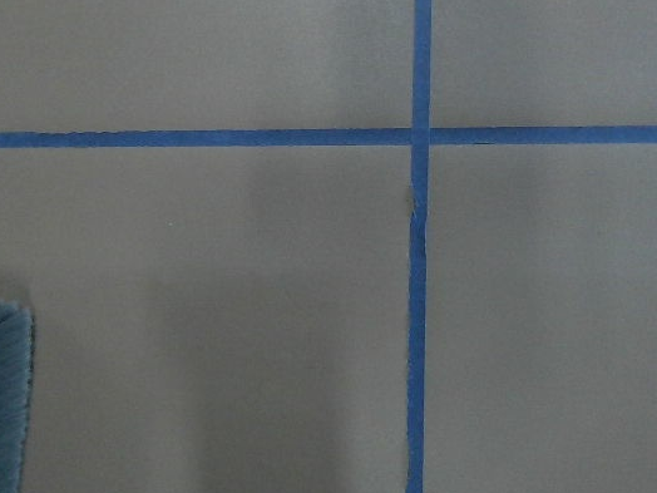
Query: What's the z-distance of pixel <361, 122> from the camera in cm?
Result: 34.8 centimeters.
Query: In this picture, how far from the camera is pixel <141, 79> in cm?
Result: 36.3 centimeters.
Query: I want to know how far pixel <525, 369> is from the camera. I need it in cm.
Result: 33.5 centimeters.
